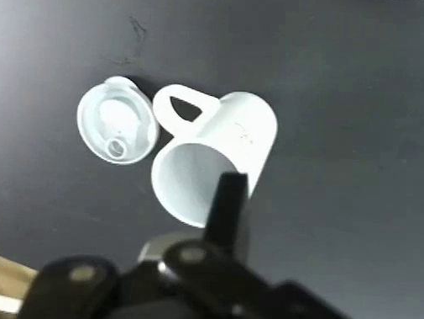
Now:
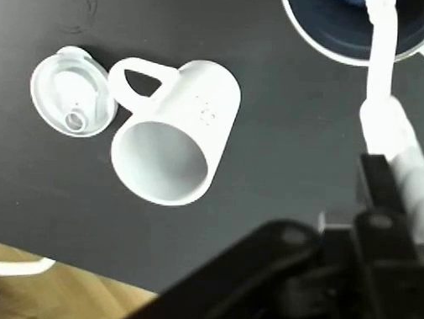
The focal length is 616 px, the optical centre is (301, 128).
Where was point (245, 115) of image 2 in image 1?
[282, 146]
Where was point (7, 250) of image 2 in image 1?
hidden
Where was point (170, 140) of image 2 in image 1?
[209, 164]
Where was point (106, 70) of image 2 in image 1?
[150, 98]
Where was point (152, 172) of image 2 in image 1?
[190, 196]
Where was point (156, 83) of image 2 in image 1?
[198, 111]
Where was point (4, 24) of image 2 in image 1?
[58, 55]
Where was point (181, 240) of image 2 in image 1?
hidden
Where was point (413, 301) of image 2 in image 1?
on the gripper
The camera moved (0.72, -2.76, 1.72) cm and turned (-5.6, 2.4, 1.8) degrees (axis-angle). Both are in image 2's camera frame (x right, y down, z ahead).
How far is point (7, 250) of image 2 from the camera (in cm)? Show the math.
In image 1: hidden, so can't triangulate
Depth ≈ 173.5 cm
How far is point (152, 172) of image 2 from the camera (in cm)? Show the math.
In image 1: (190, 196)
Lens distortion: small
Corrected for the turn = (190, 196) rotated by (5.6, -2.4, -1.8) degrees = (165, 140)
Shift in y = 140 − 172 = -32 px
Pixels from centre = 140 − 128 = 12 px
Depth = (focal length × move down − pixels from centre × move ahead) / shift = (616 × (-2.76) − 12 × 1.72) / (-32) = (-1700.16 − 20.64) / (-32) = -1720.8 / (-32) = 53.8 cm
